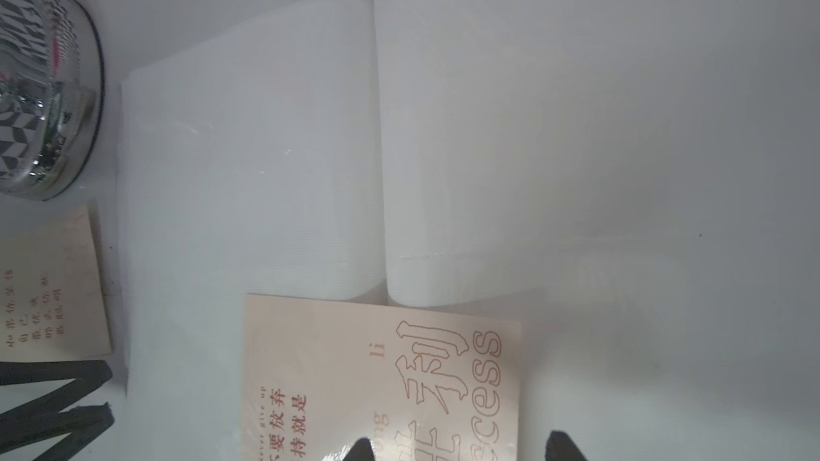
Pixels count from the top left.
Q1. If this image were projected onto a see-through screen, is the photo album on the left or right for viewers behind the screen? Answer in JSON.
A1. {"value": "right"}

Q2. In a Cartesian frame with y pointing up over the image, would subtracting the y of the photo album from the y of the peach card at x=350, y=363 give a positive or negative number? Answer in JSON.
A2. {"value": "negative"}

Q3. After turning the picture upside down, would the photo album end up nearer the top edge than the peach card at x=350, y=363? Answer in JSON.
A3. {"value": "no"}

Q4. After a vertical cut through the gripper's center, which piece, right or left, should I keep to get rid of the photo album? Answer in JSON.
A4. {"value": "right"}

